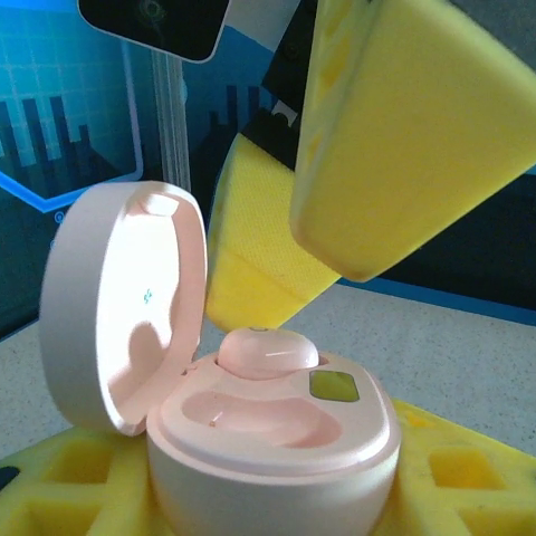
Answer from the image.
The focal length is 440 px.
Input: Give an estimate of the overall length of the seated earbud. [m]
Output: 0.020
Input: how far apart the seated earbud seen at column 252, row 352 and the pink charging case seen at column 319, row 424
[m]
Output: 0.021
